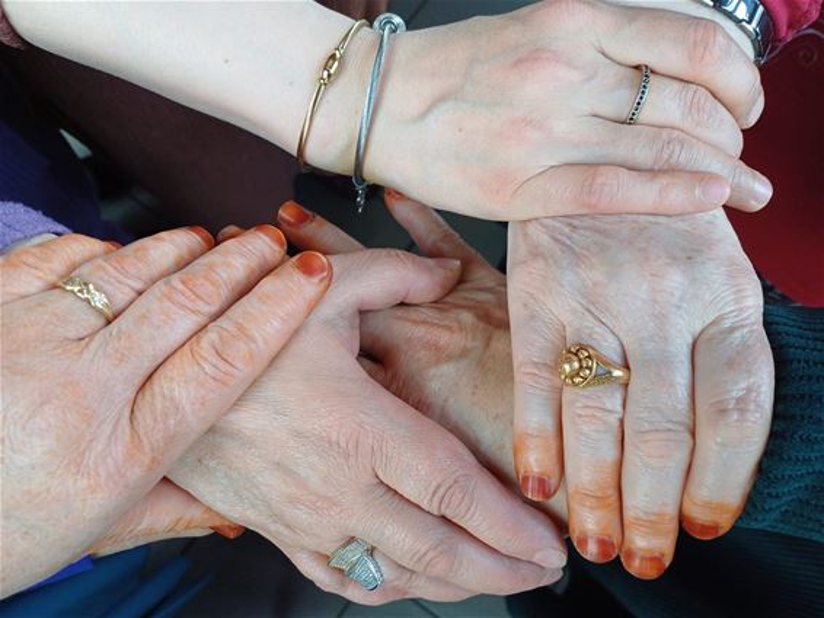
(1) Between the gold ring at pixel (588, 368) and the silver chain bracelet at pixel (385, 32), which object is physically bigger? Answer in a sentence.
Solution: Of the two objects, the silver chain bracelet at pixel (385, 32) and the gold ring at pixel (588, 368), the larger is the silver chain bracelet.
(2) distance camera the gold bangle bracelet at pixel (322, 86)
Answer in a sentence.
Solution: The distance from the camera to the gold bangle bracelet at pixel (322, 86) is 359 mm.
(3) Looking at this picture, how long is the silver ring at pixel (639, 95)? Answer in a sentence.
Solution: The overall length of the silver ring at pixel (639, 95) works out to 17 mm.
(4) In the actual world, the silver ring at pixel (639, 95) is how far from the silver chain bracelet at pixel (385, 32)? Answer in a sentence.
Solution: distance from the silver ring at pixel (639, 95) to the silver chain bracelet at pixel (385, 32) is roughly 84 mm
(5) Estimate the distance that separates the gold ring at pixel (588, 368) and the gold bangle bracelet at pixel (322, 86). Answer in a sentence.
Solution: The straight-line distance between the gold ring at pixel (588, 368) and the gold bangle bracelet at pixel (322, 86) is 123 mm.
